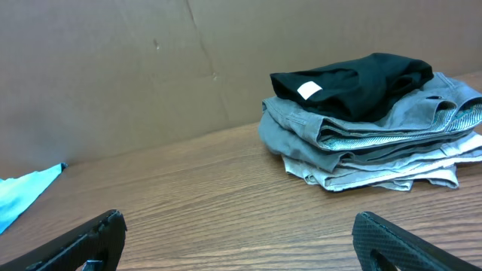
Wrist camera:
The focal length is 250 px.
Compute the distance between the fingertips and the small white tag at [309, 87]. Answer in centimetres. Round it. Just the number.
=> 37
20 cm forward along the gripper axis — would that still leave it short of the black garment at [365, 83]? Reply YES or NO.
=> YES.
The gripper must shift which way to line up with the black garment at [365, 83], left or right?
=> right
